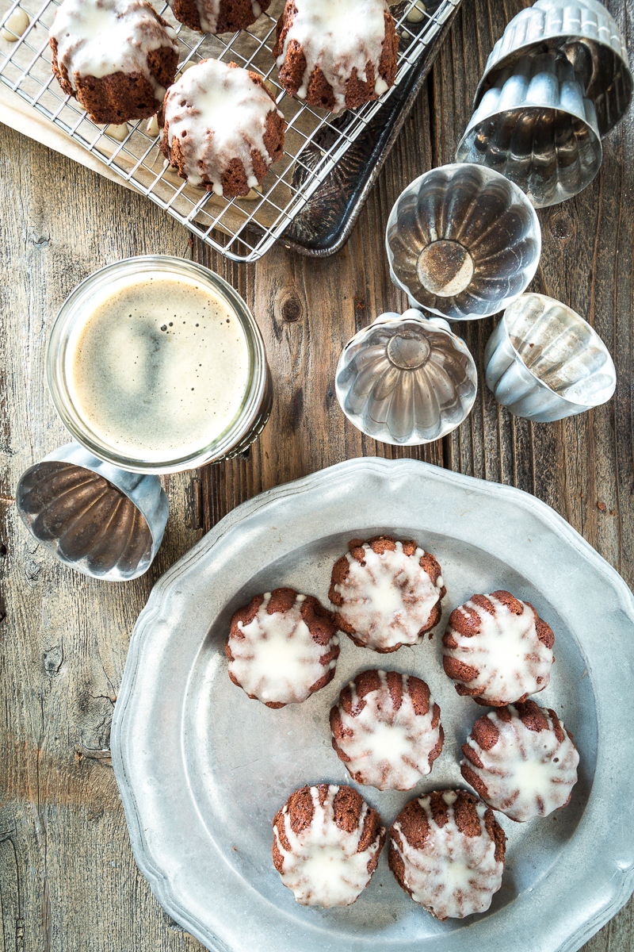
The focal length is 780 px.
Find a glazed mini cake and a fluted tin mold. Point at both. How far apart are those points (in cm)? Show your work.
Glazed mini cake: at (222, 128), depth ~ 28.8 cm
Fluted tin mold: at (462, 242), depth ~ 34.4 cm
Difference in the image plane ~ 10.3 cm
Depth difference = 34.4 - 28.8 = 5.6 cm
Total distance = sqrt(difference in the image plane**2 + depth difference**2) = sqrt(10.3**2 + 5.6**2) = 11.7 cm
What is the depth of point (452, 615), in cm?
34.3
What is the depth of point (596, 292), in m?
0.349
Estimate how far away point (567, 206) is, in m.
0.349
